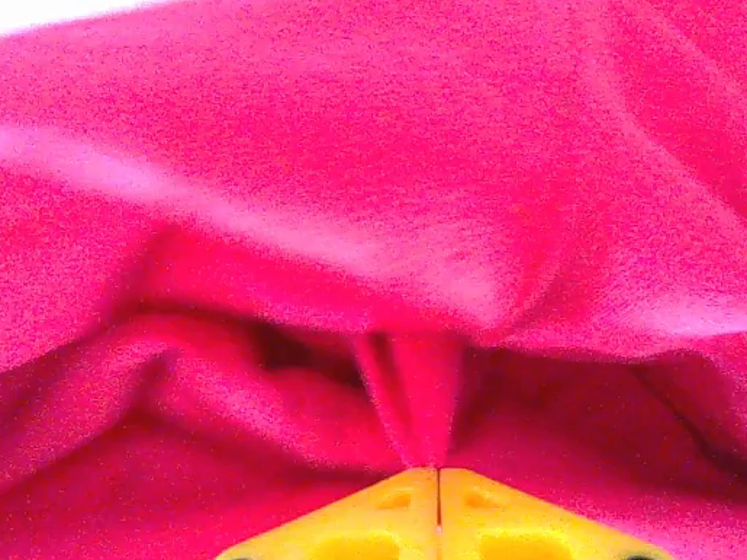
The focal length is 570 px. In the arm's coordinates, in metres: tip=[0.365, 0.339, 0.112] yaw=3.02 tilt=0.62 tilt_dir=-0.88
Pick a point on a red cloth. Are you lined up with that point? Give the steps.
Red cloth: pixel (531, 211)
Going straight down, the gripper lands at: (539, 415)
Offset right in the image ≈ 0.009 m
Offset up in the image ≈ 0.047 m
Image right, in the arm's axes = (cos(yaw), sin(yaw)) = (cos(3.02), sin(3.02)) = (-0.993, 0.121)
Image up, in the arm's axes = (-sin(yaw), cos(yaw)) = (-0.121, -0.993)
Move = offset right · image right + offset up · image up = 0.009 · (-0.993, 0.121) + 0.047 · (-0.121, -0.993) = (-0.015, -0.046) m
New position = tip + move = (0.365, 0.339) + (-0.015, -0.046) = (0.350, 0.293) m
Length of the move = √((-0.015)² + (-0.046)²) = 0.048 m
Lined up (within 0.02 m)? 0.048 ≥ 0.02, so no
